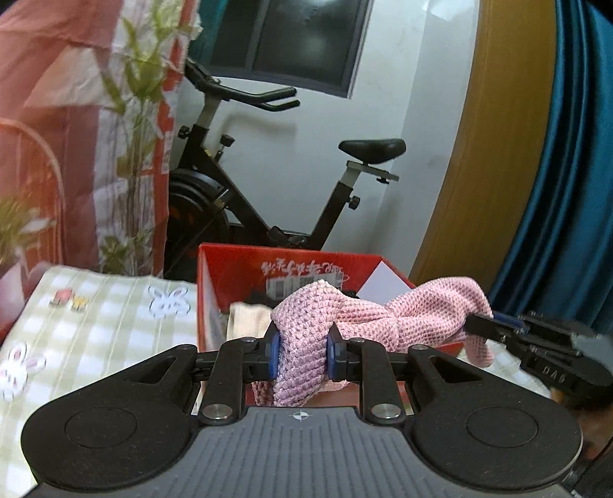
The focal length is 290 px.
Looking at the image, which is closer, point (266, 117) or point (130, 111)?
point (130, 111)

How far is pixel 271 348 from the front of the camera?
0.108m

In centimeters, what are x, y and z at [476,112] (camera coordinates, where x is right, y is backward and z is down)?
(47.9, -60.5, -40.5)

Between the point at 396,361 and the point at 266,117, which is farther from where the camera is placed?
the point at 266,117

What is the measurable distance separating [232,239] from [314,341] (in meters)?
1.085

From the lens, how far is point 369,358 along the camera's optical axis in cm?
9.0

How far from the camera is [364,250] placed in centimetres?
145.4

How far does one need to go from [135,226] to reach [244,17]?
47.79 inches

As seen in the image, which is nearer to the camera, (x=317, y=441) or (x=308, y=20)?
(x=317, y=441)

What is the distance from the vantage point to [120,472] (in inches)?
1.34

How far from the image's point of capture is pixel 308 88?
1.145 metres

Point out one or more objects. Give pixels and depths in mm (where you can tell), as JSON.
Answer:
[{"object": "exercise bike", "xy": [241, 199], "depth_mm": 1062}, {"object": "pink knitted cloth", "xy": [406, 318]}, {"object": "green checked cloth", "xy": [115, 318], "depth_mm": 372}, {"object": "blue curtain", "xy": [567, 191]}, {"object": "open red strawberry box", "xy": [237, 264], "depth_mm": 412}]

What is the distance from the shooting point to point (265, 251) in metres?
0.418

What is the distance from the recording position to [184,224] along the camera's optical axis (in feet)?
3.516

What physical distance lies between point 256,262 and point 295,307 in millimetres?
289

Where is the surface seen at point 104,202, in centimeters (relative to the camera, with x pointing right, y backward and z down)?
(-49.0, -58.1, -14.0)

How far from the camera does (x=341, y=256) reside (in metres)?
0.462

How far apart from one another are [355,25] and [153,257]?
4.668 ft
